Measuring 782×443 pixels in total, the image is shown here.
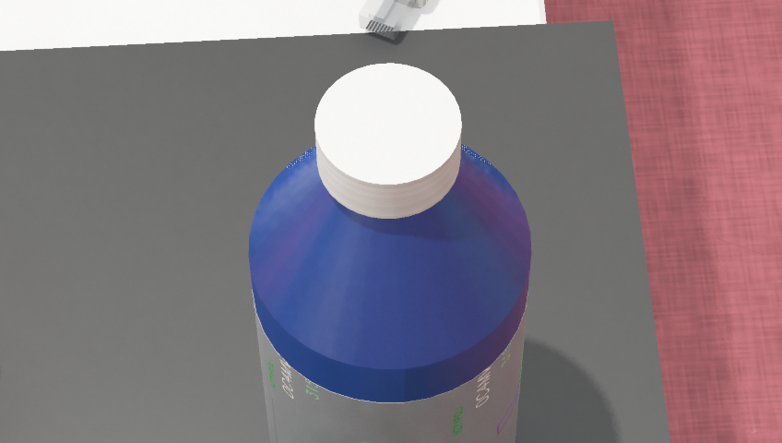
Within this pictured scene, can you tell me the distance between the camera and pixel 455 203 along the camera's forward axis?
47.0 centimetres

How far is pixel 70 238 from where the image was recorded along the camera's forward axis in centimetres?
62.6

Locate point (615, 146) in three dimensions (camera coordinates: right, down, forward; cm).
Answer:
(6.4, -2.2, 64.1)

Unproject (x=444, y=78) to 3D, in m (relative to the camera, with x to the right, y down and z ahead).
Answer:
(0.016, -0.042, 0.654)

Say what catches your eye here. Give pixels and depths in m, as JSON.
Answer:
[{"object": "bottle", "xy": [390, 275], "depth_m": 0.469}]

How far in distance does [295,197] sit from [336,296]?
0.078 feet

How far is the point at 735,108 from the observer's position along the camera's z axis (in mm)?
1386

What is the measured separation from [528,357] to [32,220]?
14.5cm

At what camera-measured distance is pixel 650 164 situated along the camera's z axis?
1365 mm

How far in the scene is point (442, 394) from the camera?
0.494 meters

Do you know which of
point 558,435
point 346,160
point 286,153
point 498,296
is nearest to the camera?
point 346,160

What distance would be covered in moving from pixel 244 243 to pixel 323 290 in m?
0.152

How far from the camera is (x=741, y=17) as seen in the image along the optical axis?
56.03 inches

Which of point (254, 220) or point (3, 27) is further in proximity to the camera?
point (3, 27)

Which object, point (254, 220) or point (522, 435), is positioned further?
point (522, 435)

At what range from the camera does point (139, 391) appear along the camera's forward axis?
0.600m

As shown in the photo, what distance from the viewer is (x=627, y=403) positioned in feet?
1.959
